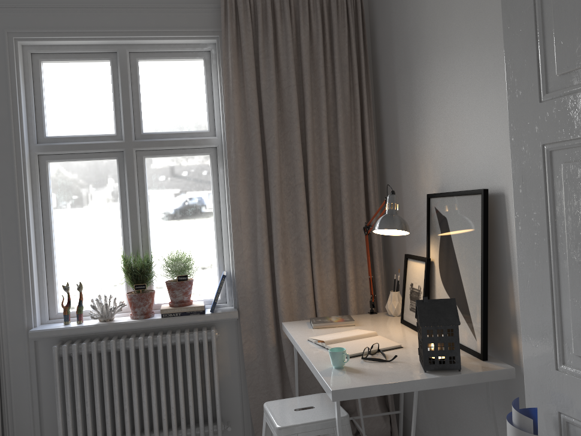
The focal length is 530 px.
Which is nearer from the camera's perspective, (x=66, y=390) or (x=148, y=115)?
(x=66, y=390)

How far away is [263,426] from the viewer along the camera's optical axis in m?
2.29

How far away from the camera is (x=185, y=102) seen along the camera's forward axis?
3087mm

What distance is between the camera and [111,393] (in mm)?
2868

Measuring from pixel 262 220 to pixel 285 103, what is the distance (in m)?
0.66

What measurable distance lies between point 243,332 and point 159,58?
163cm

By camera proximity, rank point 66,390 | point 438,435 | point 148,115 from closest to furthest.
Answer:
point 438,435 → point 66,390 → point 148,115

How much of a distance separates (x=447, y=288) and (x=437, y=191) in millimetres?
455

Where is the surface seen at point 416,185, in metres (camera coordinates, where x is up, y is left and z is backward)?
(0.16, -0.62, -2.61)

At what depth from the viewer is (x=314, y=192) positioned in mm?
2955

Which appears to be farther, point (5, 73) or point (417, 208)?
point (5, 73)

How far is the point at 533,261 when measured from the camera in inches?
57.8

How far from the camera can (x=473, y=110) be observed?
79.7 inches

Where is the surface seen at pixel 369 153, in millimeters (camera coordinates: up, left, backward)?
(367, -448, -2991)

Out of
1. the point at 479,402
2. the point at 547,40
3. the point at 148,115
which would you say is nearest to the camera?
the point at 547,40

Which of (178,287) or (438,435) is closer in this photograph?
(438,435)

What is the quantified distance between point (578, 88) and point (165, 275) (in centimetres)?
237

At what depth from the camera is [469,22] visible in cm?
200

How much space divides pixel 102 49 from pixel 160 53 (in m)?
0.31

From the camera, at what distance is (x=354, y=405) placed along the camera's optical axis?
9.79 feet

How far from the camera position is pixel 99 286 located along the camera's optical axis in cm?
302

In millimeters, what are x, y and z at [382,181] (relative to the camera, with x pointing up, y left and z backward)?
(216, -539, -3104)

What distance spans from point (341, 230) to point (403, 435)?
123 centimetres
